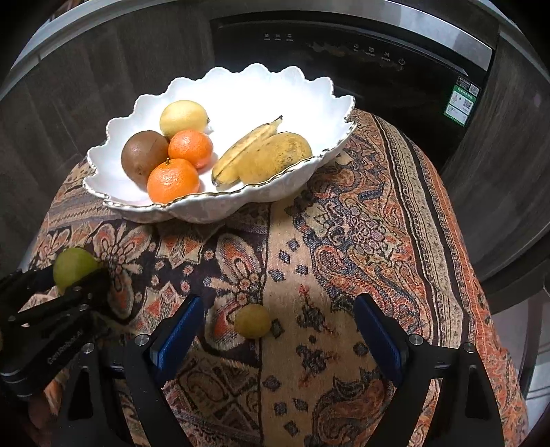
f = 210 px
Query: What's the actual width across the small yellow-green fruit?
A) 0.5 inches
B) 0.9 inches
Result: B
